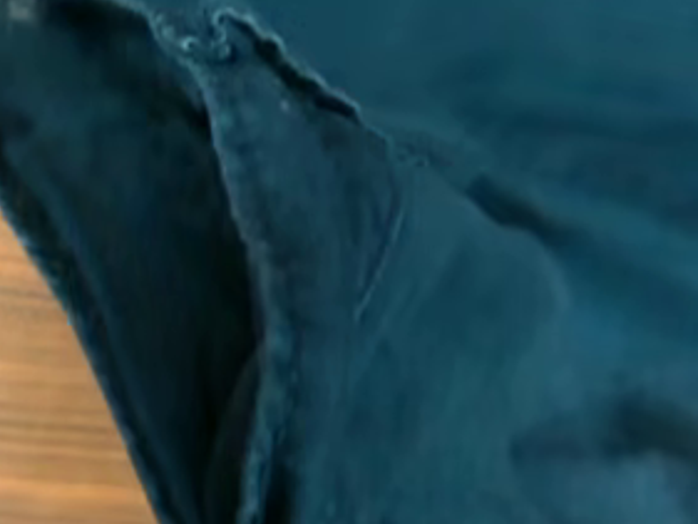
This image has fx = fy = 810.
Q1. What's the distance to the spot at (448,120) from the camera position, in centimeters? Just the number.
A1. 27.4

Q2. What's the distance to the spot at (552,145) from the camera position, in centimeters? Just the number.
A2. 28.4

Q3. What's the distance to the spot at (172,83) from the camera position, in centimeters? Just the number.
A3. 24.3

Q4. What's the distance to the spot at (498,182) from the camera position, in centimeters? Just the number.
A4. 28.0

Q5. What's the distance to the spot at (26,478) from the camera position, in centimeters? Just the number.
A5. 25.2

